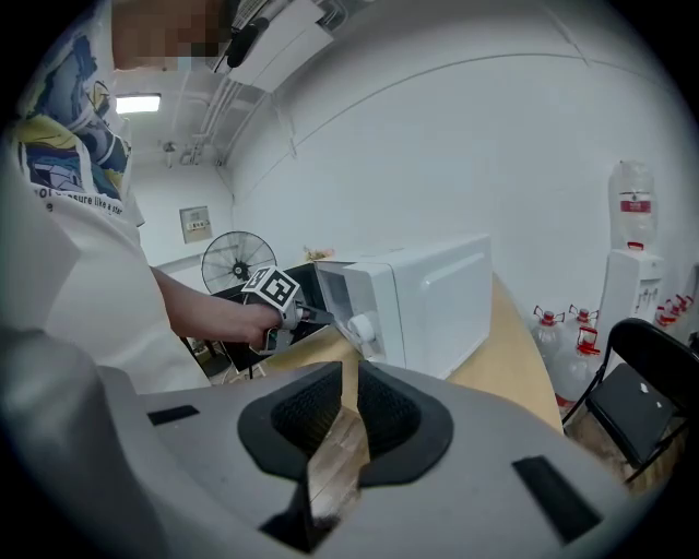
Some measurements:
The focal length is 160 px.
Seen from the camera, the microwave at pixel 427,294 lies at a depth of 196 mm.
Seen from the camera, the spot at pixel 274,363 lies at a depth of 436 mm.
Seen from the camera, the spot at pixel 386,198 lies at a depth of 1027 mm.
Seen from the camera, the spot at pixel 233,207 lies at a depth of 2281 mm.
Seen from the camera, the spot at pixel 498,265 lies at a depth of 762 mm.
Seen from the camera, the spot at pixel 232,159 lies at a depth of 1997 mm.
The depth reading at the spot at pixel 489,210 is 716 mm.
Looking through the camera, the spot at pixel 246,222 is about 2120 mm away.
